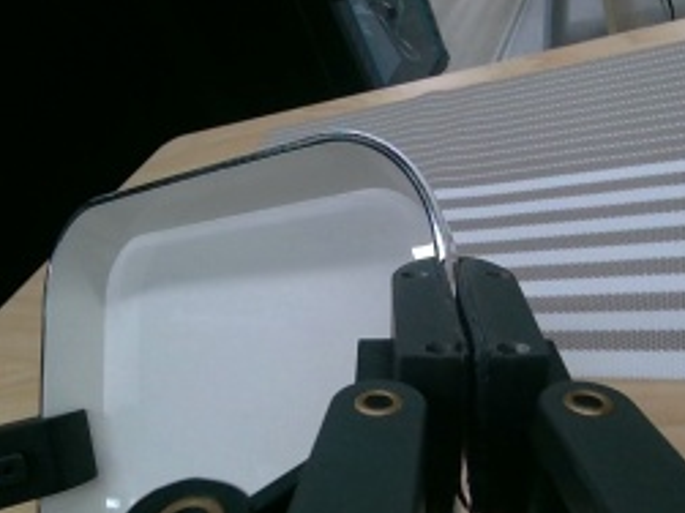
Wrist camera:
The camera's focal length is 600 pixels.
<question>Tell me the distance between the surface at (222,225) and the surface at (178,437). Tell me briefly.</question>
<answer>~6.6 cm</answer>
<question>For this image, is the surface at (626,165) less than 50 cm away from the camera? Answer yes or no.</question>
<answer>yes</answer>
<question>Can you measure the surface at (326,320) to the surface at (626,165)? Tell me briefly.</question>
<answer>Just about 24.8 cm.</answer>
<question>Now find how far the surface at (99,377) is from the surface at (487,176). Tell me briefly.</question>
<answer>It's about 27.4 cm.</answer>
<question>closer one? the surface at (487,176) / the surface at (222,225)
Tell me briefly.</question>
<answer>That would be the surface at (222,225).</answer>
<question>Give me the range from the camera to the surface at (178,437). Tell me briefly.</question>
<answer>Looks like 18.4 cm.</answer>
<question>depth from camera for the surface at (287,126)
Tell me briefly.</question>
<answer>The camera is 61.5 cm from the surface at (287,126).</answer>
